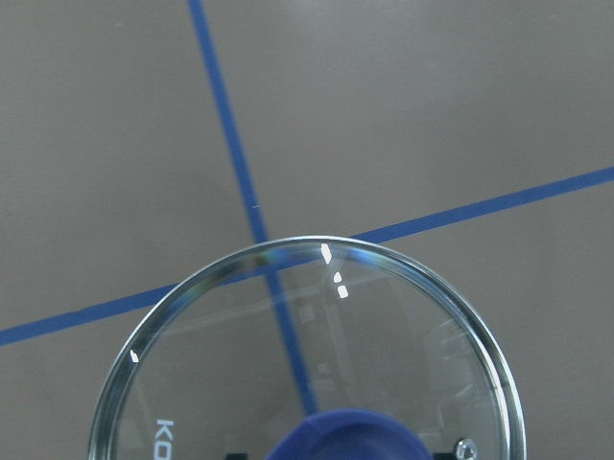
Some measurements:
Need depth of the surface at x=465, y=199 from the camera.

32.0 cm.

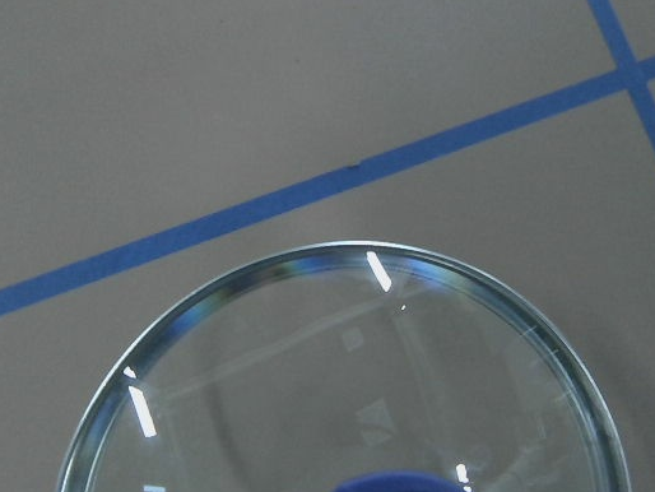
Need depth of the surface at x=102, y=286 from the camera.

24.1 cm.

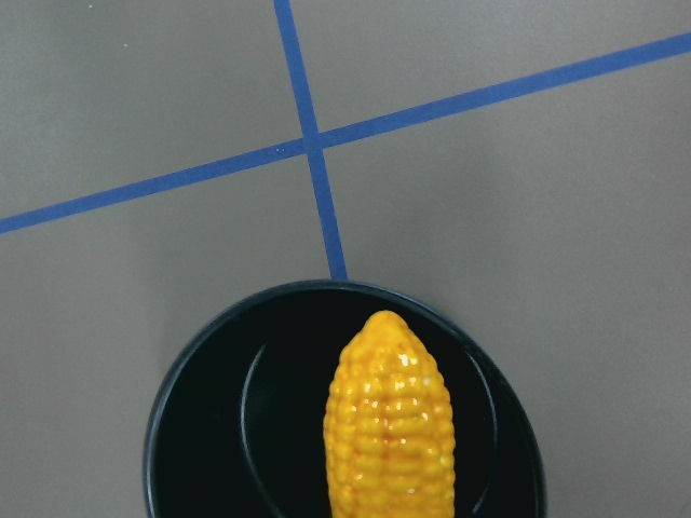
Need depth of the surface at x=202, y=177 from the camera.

31.8 cm.

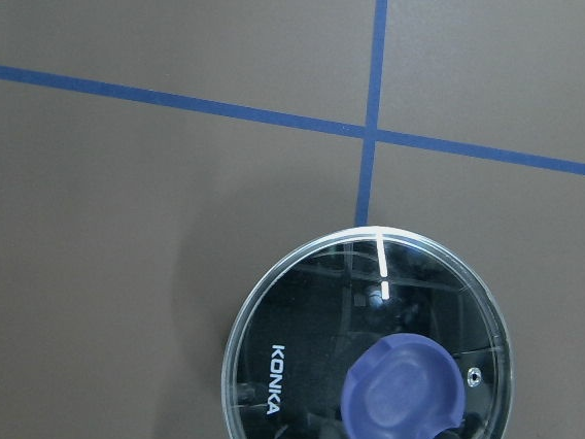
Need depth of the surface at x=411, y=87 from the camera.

38.8 cm.

